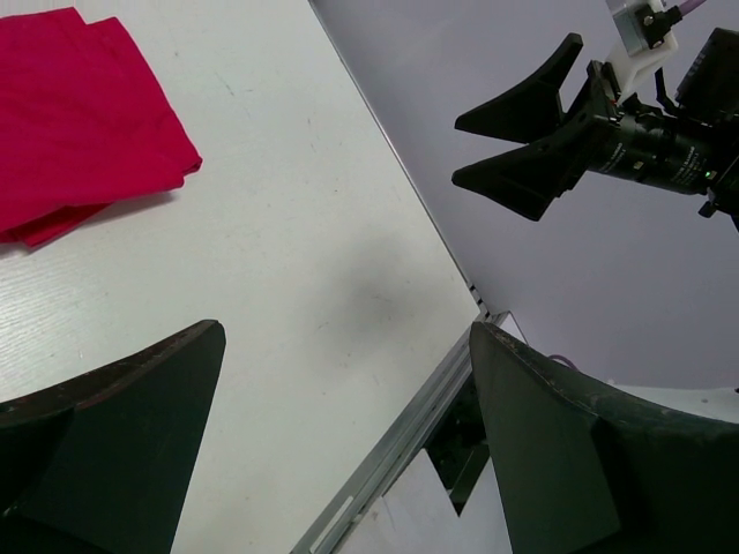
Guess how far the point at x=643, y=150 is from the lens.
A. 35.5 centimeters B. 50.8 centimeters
A
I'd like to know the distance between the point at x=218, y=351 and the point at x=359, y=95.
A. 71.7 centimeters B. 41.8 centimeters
A
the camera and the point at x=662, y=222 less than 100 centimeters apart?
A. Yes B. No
A
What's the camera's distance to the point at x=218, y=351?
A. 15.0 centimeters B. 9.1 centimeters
A
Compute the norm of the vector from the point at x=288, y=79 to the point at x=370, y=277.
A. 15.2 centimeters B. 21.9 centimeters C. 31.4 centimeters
C
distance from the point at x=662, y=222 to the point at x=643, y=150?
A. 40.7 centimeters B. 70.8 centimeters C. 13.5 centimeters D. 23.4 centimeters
A
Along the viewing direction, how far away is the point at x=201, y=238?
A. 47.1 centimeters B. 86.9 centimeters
A
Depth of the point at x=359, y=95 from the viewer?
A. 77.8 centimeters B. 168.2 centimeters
A
